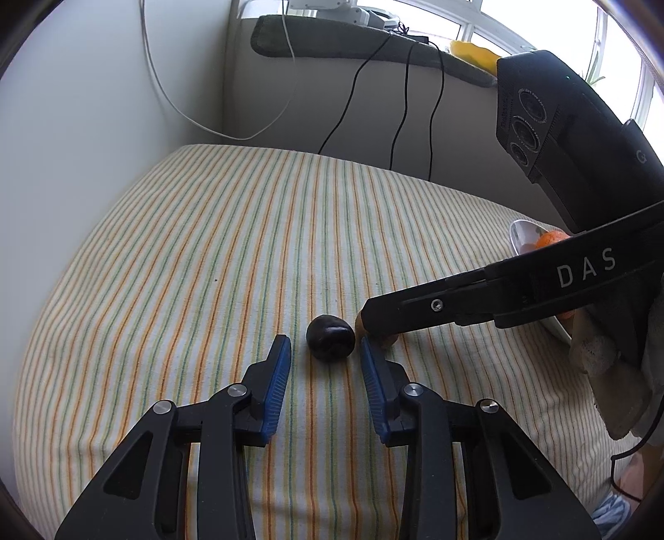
From where this photo was taken, how far away is the point at (285, 287)?
1) 154 mm
2) 81 mm
-> 1
Distance of the point at (474, 287) from the lens?
1) 54 mm
2) 131 mm
3) 35 mm
4) 84 mm
-> 4
How far off is the point at (353, 102) from whoever took this picture?
1) 555 mm
2) 348 mm
-> 2
is the camera less than 300 mm away from the point at (449, 148)
1) No
2) Yes
-> 1
Depth of the point at (347, 389) from the viewer?
1) 119 mm
2) 56 mm
-> 1
which of the point at (377, 219) and the point at (382, 151) does the camera see from farther away
1) the point at (382, 151)
2) the point at (377, 219)
-> 1
